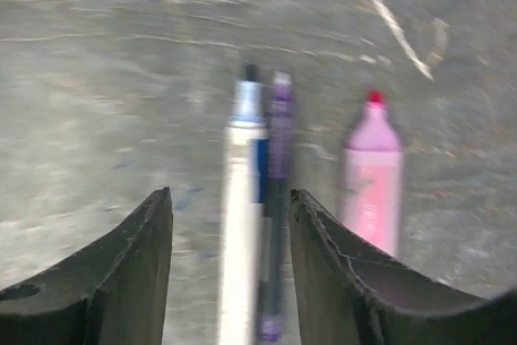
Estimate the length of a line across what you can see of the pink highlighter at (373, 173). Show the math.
Physical size ≈ 2.4 cm
Edges: (344, 172), (400, 175)
Size in the image = √((400 − 344)² + (175 − 172)²) = 56 px
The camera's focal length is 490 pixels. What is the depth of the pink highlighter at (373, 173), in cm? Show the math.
Depth = focal length × physical size / size in the image = 490 × 2.4 / 56 = 21.0 cm
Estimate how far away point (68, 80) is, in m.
0.21
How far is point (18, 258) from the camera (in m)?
0.22
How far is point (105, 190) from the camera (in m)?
0.22
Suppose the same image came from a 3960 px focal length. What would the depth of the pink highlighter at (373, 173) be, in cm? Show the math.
Depth = focal length × physical size / size in the image = 3960 × 2.4 / 56 = 169.7 cm
